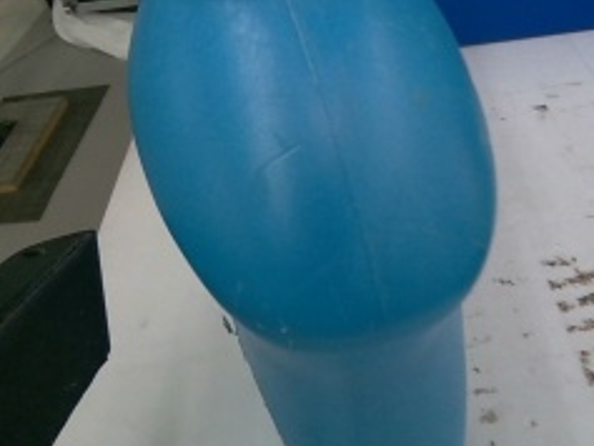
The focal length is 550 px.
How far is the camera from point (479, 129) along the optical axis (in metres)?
0.075

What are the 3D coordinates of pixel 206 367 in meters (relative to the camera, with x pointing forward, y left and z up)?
(0.232, 0.038, -0.061)

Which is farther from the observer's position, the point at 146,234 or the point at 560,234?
the point at 146,234

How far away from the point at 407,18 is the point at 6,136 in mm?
1778

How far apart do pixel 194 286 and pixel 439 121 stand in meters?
0.211

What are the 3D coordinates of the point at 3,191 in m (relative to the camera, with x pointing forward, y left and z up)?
(1.469, 0.785, 0.084)

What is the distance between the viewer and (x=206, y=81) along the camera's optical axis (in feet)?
0.230

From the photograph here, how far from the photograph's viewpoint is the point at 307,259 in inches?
2.69

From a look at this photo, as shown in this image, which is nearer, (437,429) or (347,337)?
(347,337)

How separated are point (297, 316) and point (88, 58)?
207.1 centimetres

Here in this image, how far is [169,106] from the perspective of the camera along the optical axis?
2.90 inches

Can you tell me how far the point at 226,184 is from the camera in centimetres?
7.0

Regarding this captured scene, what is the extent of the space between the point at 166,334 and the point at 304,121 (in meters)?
0.201

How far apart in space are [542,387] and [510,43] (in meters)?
0.251

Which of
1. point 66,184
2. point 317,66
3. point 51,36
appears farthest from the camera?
point 51,36

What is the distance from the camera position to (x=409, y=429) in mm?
97

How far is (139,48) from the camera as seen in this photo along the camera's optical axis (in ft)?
0.261

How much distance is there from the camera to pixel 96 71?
1852 millimetres

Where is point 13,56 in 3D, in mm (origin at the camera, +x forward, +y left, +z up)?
(2040, 1055, 622)

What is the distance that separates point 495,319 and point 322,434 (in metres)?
0.149

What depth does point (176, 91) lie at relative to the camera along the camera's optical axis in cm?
7.3

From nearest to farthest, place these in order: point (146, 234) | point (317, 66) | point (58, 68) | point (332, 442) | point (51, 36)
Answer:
point (317, 66) < point (332, 442) < point (146, 234) < point (58, 68) < point (51, 36)

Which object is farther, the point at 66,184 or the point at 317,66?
the point at 66,184
